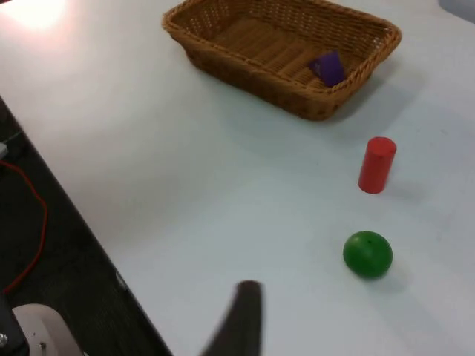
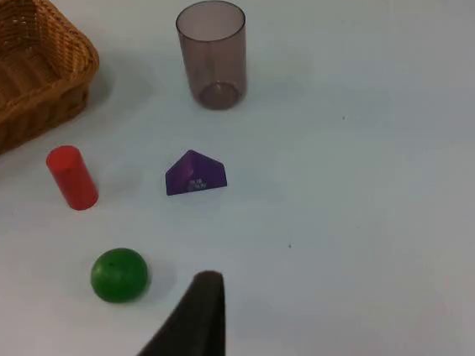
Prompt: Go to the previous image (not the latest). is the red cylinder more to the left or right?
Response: right

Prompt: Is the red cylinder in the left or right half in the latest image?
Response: left

